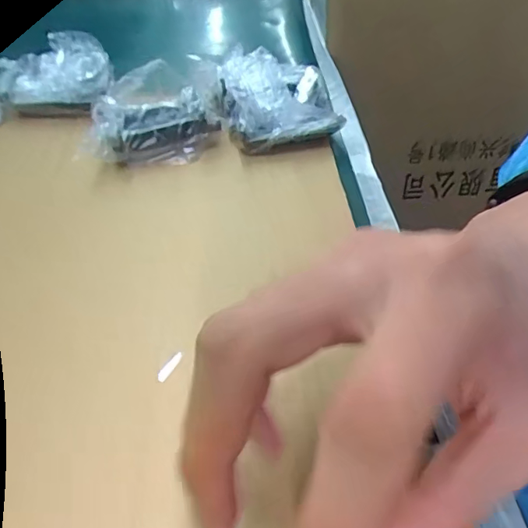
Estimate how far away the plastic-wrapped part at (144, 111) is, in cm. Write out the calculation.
Endpoints: (89, 129), (220, 128)
True span ≈ 8.9 cm
Span in pixels = √((220 - 89)² + (129 - 128)²) = 131 px
Focal length ≈ 510 px
Depth = focal length × true span / span in pixels = 510 × 8.9 / 131 = 34.6 cm
